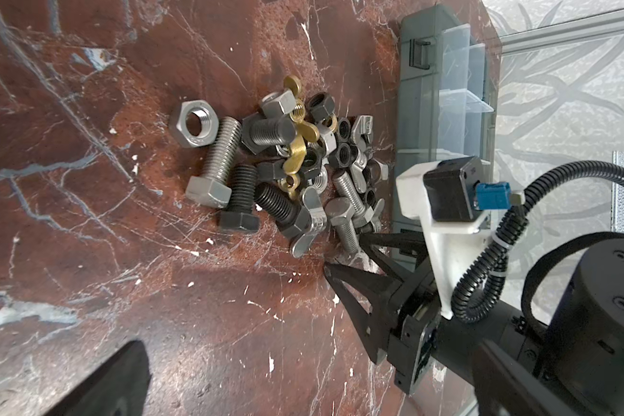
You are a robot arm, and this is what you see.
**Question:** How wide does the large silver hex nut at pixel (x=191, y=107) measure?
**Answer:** 1.1 in.

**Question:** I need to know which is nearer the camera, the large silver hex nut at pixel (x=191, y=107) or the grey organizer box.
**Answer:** The large silver hex nut.

